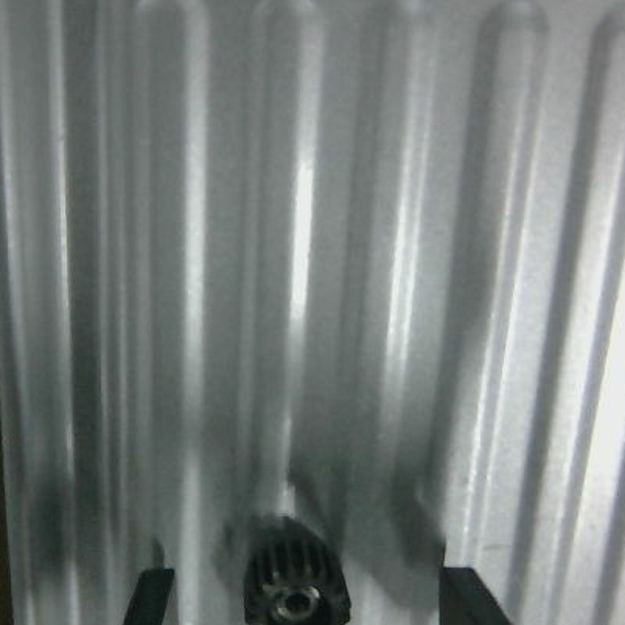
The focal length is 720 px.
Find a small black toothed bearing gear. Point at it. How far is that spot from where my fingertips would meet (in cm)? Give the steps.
Where the fingertips would meet: at (306, 607), depth ~ 16.0 cm
Small black toothed bearing gear: at (297, 602), depth ~ 14.8 cm
Ahead = object depth - fingertip depth = 14.8 - 16.0 = -1.2 cm
Right of the fingertips ~ -0.3 cm
Down from the fingertips ~ -0.5 cm
Distance = sqrt(ahead**2 + right**2 + down**2) = sqrt((-1.2)**2 + (-0.3)**2 + (-0.5)**2) = 1.3 cm
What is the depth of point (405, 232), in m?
0.136
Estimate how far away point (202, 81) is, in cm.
12.9
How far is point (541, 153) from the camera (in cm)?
13.3
